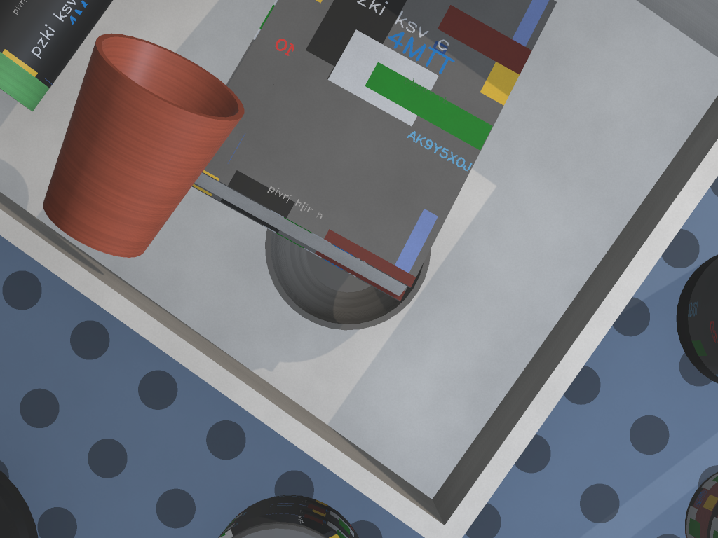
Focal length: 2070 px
Query: What depth does the camera see the cup at (x=135, y=143) at?
Result: Approx. 93.9 cm.
Query: How far is the cup at (x=135, y=143) located from point (x=263, y=319)?
Result: Approx. 18.9 cm.
Query: Estimate depth: point (x=463, y=6).
Result: Approx. 106.9 cm.
Query: From this vantage point, how far off is point (x=73, y=88)?
Result: Approx. 110.6 cm.
Query: Find the distance between point (x=231, y=50) and the camera.
Result: Approx. 110.6 cm.
Query: how far point (x=463, y=6) from point (x=449, y=377)
Result: Approx. 19.6 cm.
